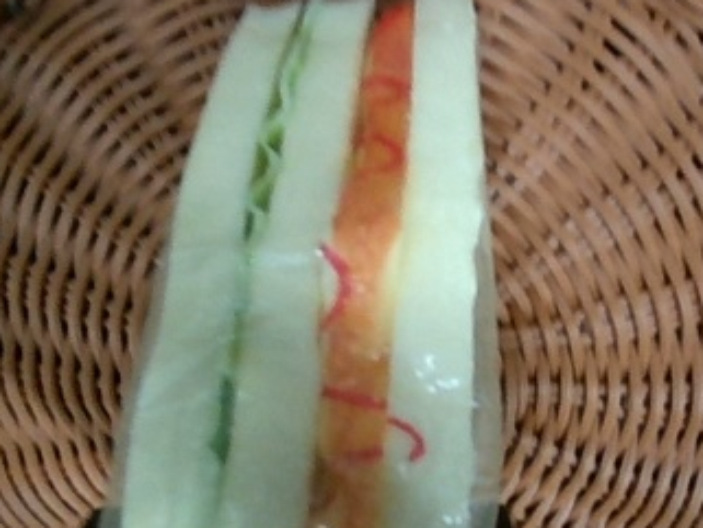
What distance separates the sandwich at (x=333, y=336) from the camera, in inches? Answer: around 4.9in
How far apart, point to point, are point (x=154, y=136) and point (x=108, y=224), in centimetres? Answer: around 2.5cm
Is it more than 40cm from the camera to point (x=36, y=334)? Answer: no
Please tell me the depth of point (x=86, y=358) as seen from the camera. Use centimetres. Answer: around 21.5cm
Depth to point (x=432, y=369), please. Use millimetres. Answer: around 123mm
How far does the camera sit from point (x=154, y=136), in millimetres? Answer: around 198mm
